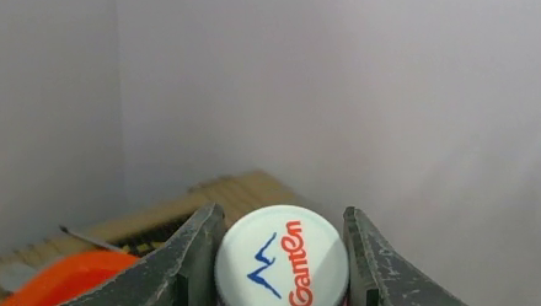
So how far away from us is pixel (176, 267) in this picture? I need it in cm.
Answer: 9.8 cm
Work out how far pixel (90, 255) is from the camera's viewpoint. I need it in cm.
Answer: 40.3 cm
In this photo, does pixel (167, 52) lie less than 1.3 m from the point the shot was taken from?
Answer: Yes
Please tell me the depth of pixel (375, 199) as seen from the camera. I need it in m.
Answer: 0.795 m
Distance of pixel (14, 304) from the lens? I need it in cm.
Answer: 35.9 cm
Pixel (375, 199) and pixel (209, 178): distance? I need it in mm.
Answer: 270 mm
